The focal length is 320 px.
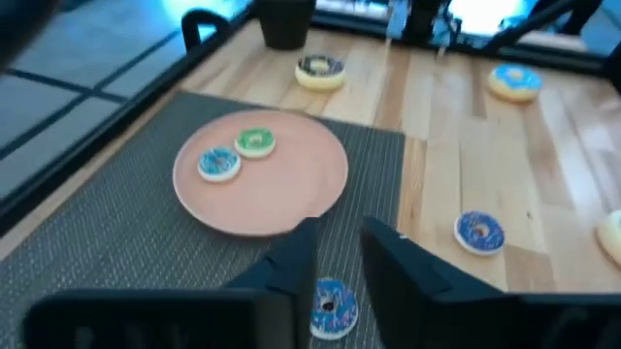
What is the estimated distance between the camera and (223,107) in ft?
1.556

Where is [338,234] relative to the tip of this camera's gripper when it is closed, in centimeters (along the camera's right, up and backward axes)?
(1.6, -4.0, -22.1)

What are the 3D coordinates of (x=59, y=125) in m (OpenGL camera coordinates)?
(-1.443, 0.300, -1.772)

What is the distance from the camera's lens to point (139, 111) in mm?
448

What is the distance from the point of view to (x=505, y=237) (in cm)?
32.0

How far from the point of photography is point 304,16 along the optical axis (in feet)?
1.865

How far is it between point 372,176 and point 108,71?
245.9 centimetres

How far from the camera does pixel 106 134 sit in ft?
1.325

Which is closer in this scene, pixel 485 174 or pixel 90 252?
pixel 90 252

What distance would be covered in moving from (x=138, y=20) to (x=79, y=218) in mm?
3120

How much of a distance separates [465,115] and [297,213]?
32.8 cm

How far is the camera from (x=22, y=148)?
1.635 meters

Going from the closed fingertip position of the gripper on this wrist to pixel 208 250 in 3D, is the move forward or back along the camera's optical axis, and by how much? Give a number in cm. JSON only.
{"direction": "forward", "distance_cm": 20.0}

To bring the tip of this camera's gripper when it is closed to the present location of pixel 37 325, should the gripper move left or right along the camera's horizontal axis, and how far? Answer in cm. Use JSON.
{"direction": "left", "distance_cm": 4.1}

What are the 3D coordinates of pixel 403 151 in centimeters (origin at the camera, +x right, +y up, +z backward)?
(12.2, 3.6, -42.5)

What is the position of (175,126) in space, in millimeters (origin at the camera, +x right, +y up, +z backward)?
(-192, 72, -436)

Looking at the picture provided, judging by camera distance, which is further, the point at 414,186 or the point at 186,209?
the point at 414,186

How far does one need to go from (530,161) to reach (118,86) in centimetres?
234.4

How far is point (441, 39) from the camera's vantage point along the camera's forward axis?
2.065ft

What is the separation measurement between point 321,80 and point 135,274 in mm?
368

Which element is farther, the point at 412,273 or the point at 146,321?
the point at 412,273

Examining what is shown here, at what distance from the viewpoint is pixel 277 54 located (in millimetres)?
597

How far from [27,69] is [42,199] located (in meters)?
2.584

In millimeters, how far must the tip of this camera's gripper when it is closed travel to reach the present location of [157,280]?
245

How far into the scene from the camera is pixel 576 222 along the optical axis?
358 millimetres

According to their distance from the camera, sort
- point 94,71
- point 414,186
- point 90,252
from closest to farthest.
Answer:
point 90,252, point 414,186, point 94,71

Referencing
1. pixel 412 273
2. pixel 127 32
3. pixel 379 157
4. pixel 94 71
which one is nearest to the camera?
pixel 412 273
